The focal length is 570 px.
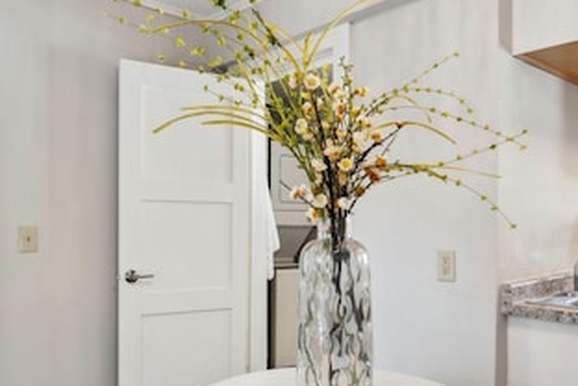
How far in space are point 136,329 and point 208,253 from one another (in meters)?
0.55

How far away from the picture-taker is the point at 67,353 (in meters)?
2.73

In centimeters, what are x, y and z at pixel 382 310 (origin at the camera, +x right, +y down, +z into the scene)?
(40, 51, 240)

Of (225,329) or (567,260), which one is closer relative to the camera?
(567,260)

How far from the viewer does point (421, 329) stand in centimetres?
225

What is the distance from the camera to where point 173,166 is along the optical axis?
9.69 ft

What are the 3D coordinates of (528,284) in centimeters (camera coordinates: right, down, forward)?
(91, 35, 217)

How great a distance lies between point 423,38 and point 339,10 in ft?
1.52

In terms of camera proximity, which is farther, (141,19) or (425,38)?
(141,19)

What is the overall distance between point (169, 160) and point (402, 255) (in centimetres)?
132

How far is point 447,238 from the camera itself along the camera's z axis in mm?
2187

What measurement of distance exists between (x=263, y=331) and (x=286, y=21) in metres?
1.69

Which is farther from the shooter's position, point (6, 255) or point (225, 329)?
point (225, 329)

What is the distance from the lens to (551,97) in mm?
2400

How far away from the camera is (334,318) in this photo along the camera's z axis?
1.23 meters

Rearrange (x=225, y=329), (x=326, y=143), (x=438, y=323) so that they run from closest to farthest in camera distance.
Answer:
(x=326, y=143) → (x=438, y=323) → (x=225, y=329)

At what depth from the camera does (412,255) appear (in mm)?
2301

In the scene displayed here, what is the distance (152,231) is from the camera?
2.87 metres

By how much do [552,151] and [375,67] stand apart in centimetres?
81

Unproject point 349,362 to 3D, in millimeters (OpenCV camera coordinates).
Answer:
(133, 380, 1245)

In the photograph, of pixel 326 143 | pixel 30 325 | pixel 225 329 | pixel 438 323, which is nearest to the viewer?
pixel 326 143

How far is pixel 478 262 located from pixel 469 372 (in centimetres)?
41

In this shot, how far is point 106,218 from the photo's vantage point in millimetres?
2882
